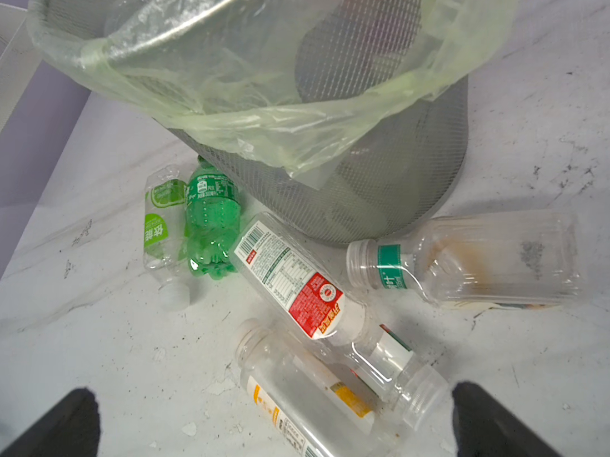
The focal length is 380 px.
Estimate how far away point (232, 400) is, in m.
0.361
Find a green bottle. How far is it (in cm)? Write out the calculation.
Pixel: (211, 188)
Edge pixels: (186, 216), (239, 219)
Span in pixels = √((239 − 186)² + (219 − 216)²) = 53 px
Actual span ≈ 5.8 cm
Distance from the camera = focal length × actual span / span in pixels = 380 × 5.8 / 53 = 41.6 cm
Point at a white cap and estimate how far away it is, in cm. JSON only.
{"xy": [174, 294], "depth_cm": 40.4}
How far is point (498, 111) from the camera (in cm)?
35.8
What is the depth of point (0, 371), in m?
0.544
